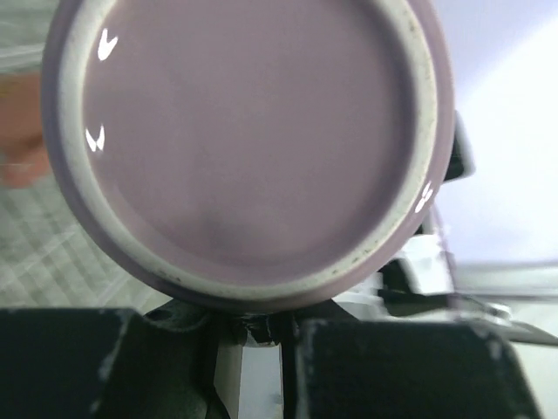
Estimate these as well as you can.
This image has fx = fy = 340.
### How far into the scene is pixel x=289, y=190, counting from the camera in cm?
8.0 cm

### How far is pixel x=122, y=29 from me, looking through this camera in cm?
7.5 cm

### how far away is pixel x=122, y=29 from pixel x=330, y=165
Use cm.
5.6 cm

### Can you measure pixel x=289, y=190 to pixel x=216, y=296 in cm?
3.0 cm

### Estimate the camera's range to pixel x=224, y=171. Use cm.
7.9 cm

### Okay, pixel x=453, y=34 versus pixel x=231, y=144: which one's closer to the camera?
pixel x=231, y=144

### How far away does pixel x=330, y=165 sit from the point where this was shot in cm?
7.9 cm

